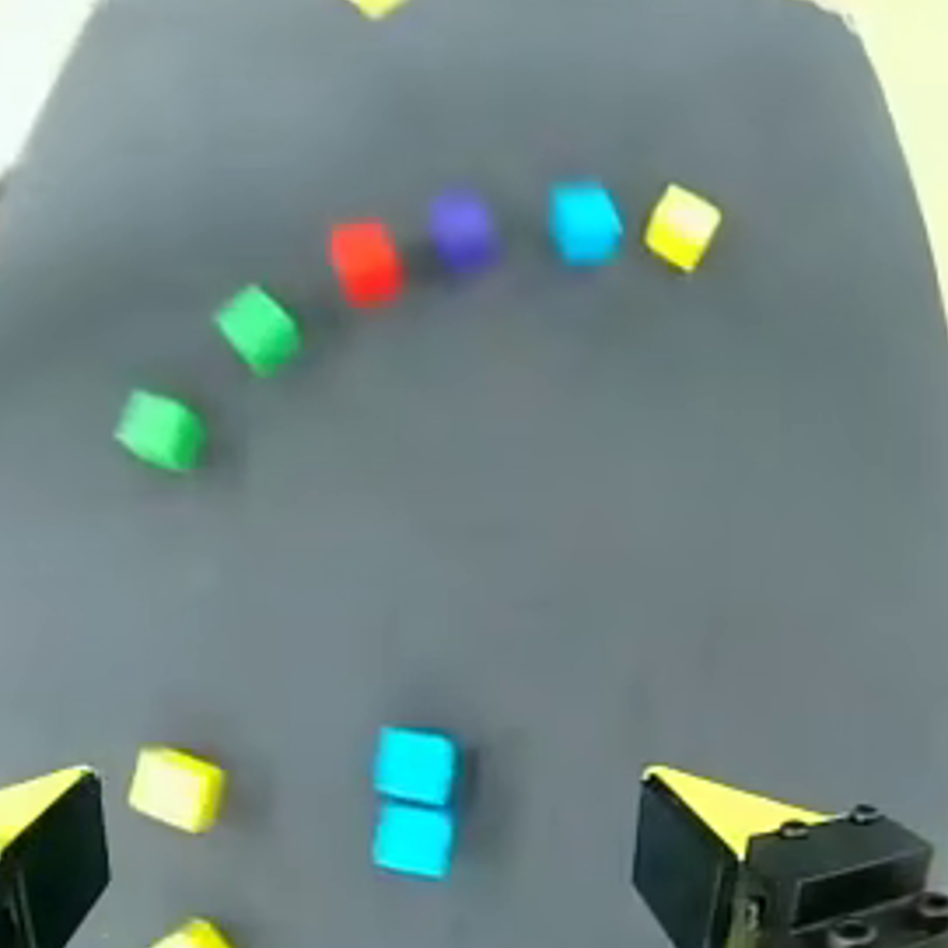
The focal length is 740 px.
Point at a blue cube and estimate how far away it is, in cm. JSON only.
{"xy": [418, 764], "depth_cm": 32.9}
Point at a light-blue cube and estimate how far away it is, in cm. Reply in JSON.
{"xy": [589, 229], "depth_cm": 38.6}
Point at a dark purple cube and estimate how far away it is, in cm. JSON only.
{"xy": [463, 232], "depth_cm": 38.7}
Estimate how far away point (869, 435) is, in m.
0.369
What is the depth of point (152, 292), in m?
0.429
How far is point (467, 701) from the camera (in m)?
0.362
